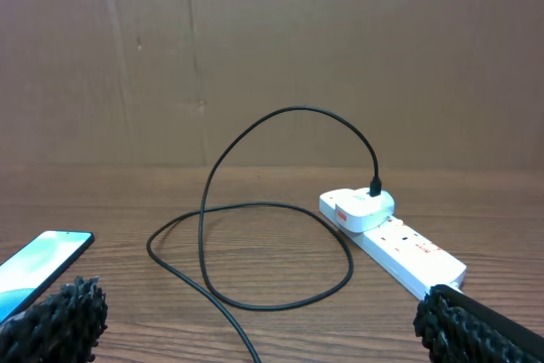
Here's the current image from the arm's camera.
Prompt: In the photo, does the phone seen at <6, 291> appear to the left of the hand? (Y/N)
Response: Y

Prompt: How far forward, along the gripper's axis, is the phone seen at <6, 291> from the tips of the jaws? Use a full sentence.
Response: The axial distance from the jaws to the phone seen at <6, 291> is 0.186 metres.

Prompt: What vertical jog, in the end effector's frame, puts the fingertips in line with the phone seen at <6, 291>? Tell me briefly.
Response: Go 0.176 metres down.

